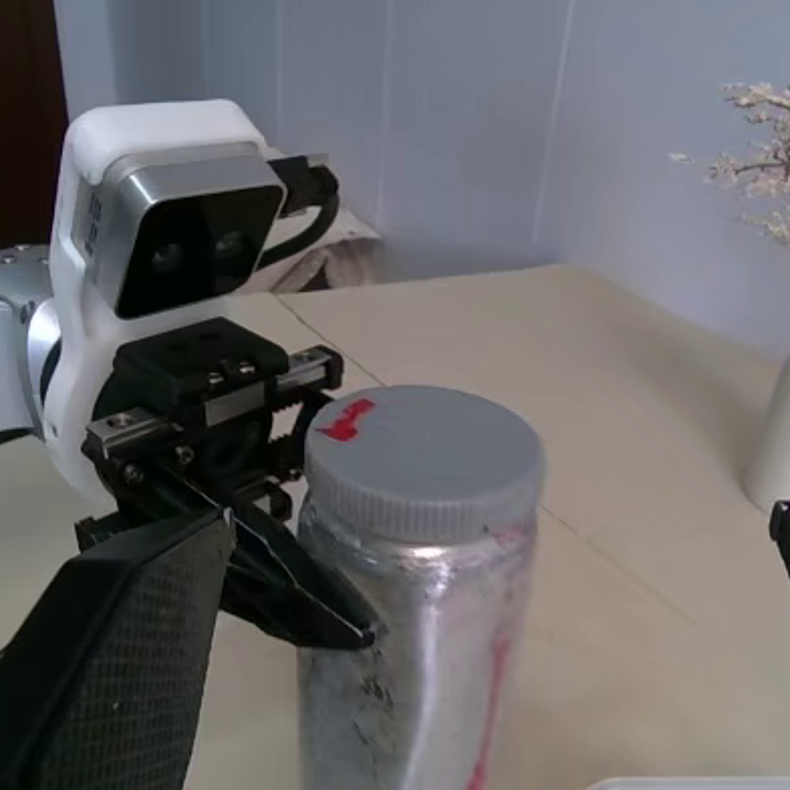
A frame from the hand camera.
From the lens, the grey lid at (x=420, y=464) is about 18.6 centimeters away.
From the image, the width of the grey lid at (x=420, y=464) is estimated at 5.7 centimeters.
